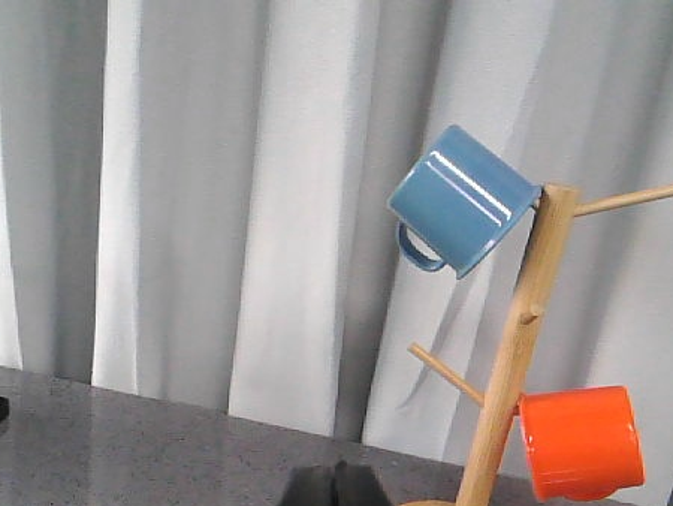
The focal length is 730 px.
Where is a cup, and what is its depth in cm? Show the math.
Position in the image: (459, 198)
Edges: (410, 172), (497, 242)
Apparent span = √((497 − 410)² + (242 − 172)²) = 112 px
Actual span ≈ 6.5 cm
Distance from the camera = focal length × actual span ÷ apparent span = 730 × 6.5 ÷ 112 = 42.4 cm
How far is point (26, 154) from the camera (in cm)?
63.9
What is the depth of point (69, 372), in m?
0.748
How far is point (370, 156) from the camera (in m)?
0.611
